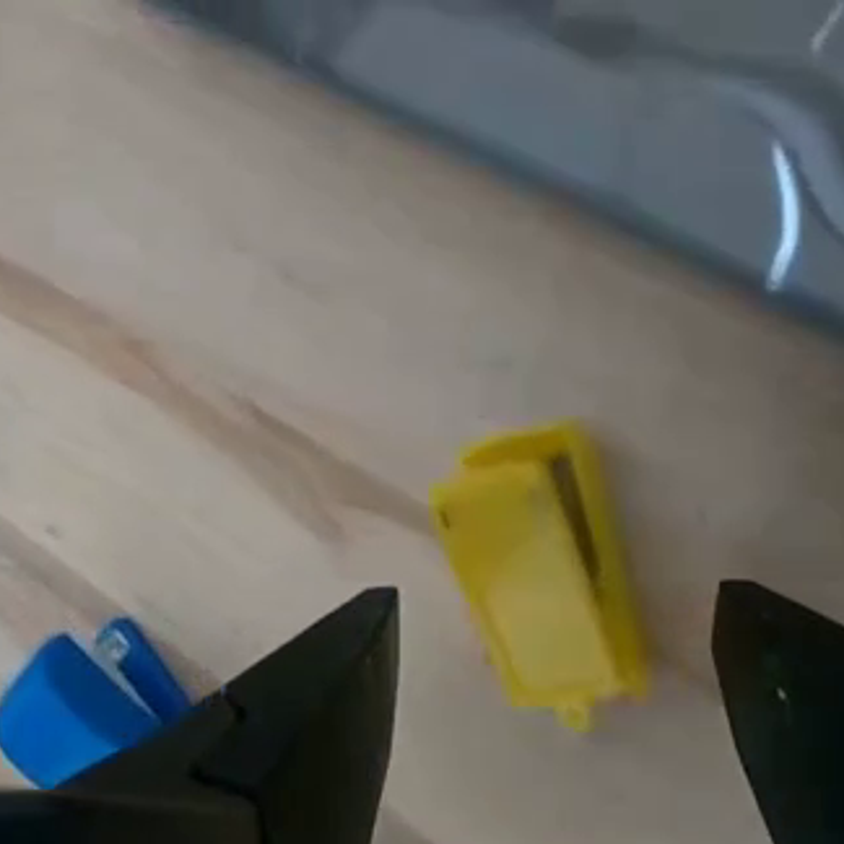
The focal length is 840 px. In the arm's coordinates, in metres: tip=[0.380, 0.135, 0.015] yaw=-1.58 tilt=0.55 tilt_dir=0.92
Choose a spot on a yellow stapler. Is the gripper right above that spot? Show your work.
Yellow stapler: pixel (544, 564)
Where the gripper would land: (555, 615)
Error right in the picture ~ 0.001 m
Error up in the picture ~ 0.008 m
Picture right, in the arm's axes = (cos(yaw), sin(yaw)) = (cos(-1.58), sin(-1.58)) = (-0.009, -1.000)
Picture up, in the arm's axes = (-sin(yaw), cos(yaw)) = (1.000, -0.009)
Move = error right * picture right + error up * picture up = 0.001 * (-0.009, -1.000) + 0.008 * (1.000, -0.009) = (0.008, -0.001) m
Target = tip + move = (0.380, 0.135) + (0.008, -0.001) = (0.388, 0.134) m
Distance to move = sqrt(0.008**2 + (-0.001)**2) = 0.008 m
Lined up (within 0.02 m)? 0.008 < 0.02, so yes
